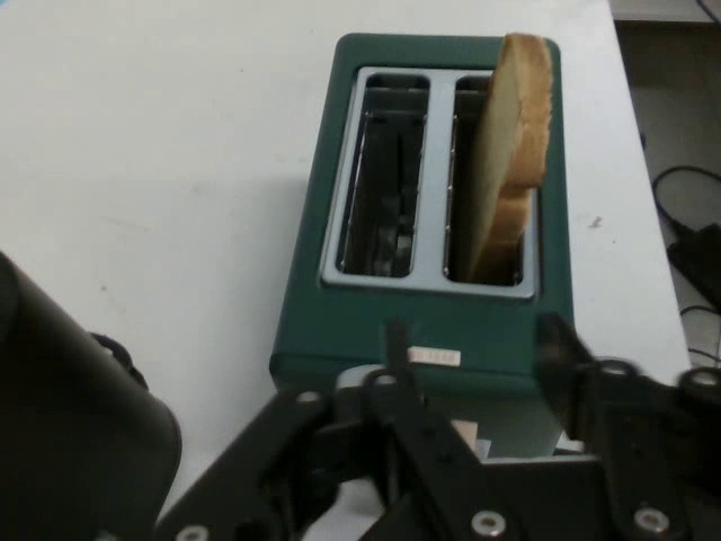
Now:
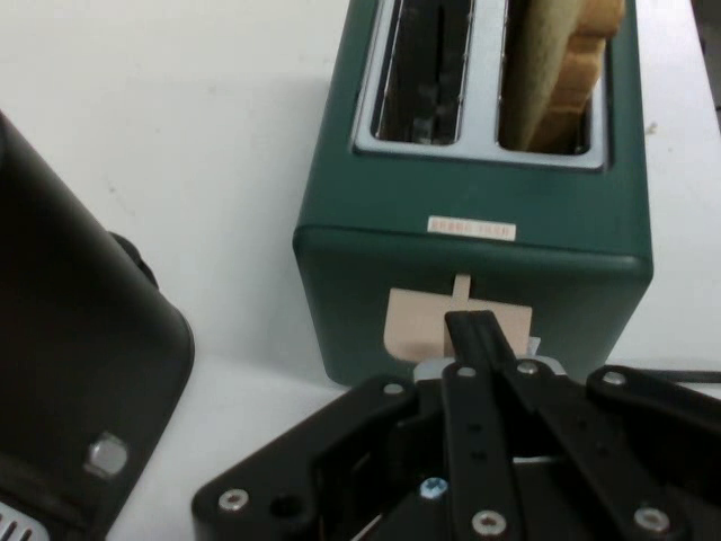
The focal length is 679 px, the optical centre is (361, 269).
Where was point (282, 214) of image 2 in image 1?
[262, 308]
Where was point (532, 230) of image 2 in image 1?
[474, 356]
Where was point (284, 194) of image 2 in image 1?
[264, 289]
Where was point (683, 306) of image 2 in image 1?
hidden
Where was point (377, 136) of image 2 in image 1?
[342, 267]
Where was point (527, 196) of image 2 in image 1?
[470, 324]
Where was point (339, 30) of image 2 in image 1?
[313, 132]
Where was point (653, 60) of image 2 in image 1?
[598, 157]
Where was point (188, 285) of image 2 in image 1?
[175, 379]
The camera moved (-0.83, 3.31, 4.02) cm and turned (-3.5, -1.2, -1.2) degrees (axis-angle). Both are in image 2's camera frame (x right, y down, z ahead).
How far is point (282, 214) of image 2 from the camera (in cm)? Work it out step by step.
In image 1: (262, 308)
Lens distortion: small
Without the rotation = (262, 308) rotated by (3.5, 1.2, 1.2) degrees = (276, 265)
Shift in y = 265 - 214 = 51 px
Pixels from centre = 265 - 269 = -4 px
Depth = (focal length * move down - pixels from centre * move ahead) / shift = (679 * 3.31 - (-4) * 4.02) / 51 = (2247.49 - (-16.08)) / 51 = 2263.57 / 51 = 44.4 cm
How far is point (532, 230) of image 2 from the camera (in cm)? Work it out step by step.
In image 1: (474, 356)
Lens distortion: small
Without the rotation = (474, 356) rotated by (3.5, 1.2, 1.2) degrees = (487, 317)
Shift in y = 317 - 230 = 87 px
Pixels from centre = 317 - 269 = 48 px
Depth = (focal length * move down - pixels from centre * move ahead) / shift = (679 * 3.31 - 48 * 4.02) / 87 = (2247.49 - 192.96) / 87 = 2054.53 / 87 = 23.6 cm
